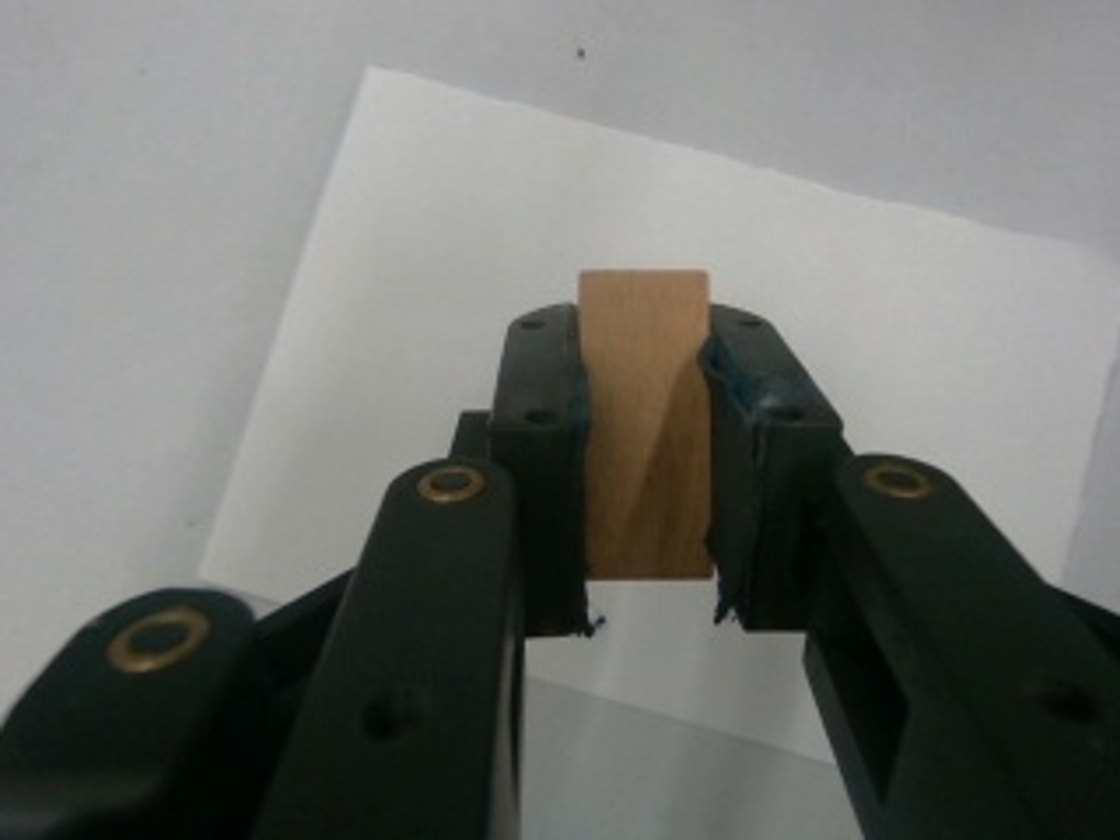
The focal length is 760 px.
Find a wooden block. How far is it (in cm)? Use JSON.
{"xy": [642, 306], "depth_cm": 9.7}
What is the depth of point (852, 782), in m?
0.073
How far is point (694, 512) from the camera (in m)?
0.100
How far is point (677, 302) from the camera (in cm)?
9.8
